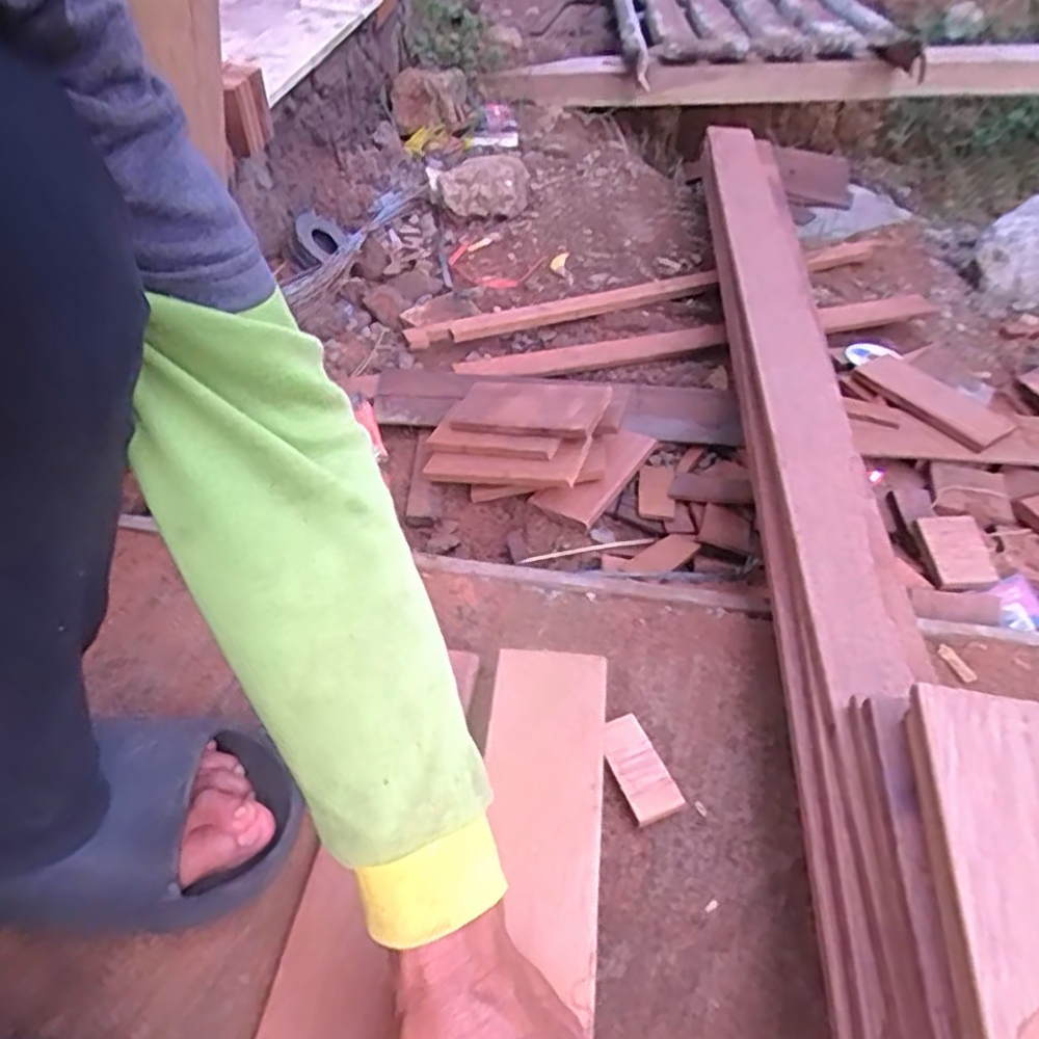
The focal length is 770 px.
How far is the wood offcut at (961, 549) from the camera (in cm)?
63.1
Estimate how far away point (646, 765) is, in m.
0.470
